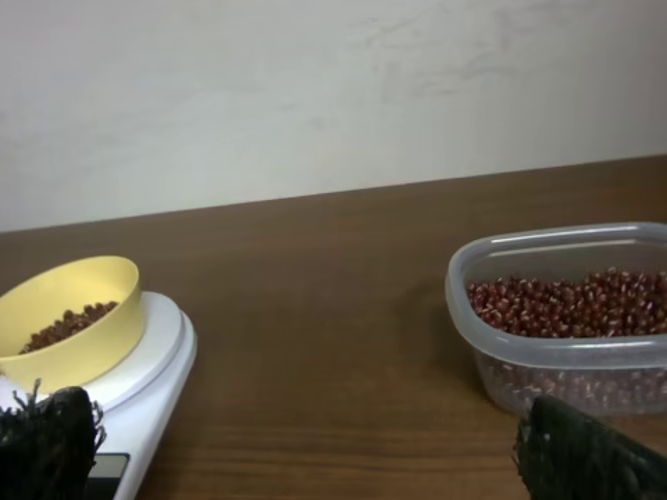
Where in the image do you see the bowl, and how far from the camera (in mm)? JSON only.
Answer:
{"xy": [81, 346], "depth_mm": 282}

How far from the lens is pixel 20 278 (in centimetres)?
55.1

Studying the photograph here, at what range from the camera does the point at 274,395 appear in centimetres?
32.6

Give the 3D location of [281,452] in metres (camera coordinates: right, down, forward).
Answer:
(-0.033, 0.128, 0.284)

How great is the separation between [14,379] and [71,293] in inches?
3.85

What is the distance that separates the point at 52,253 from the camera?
604mm

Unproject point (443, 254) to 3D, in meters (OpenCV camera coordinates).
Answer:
(0.109, 0.005, 0.454)

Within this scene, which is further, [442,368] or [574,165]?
[574,165]

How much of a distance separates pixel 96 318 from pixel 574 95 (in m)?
0.57

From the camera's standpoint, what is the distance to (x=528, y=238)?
1.042ft

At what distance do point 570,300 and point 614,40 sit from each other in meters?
0.37

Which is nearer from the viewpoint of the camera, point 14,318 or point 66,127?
point 14,318

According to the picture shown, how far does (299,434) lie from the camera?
29.4 cm

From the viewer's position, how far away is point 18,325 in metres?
0.34

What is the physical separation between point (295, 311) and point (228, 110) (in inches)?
12.29

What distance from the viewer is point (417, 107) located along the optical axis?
0.57 metres

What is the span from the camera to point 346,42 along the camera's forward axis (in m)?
0.53

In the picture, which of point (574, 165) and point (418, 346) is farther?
point (574, 165)
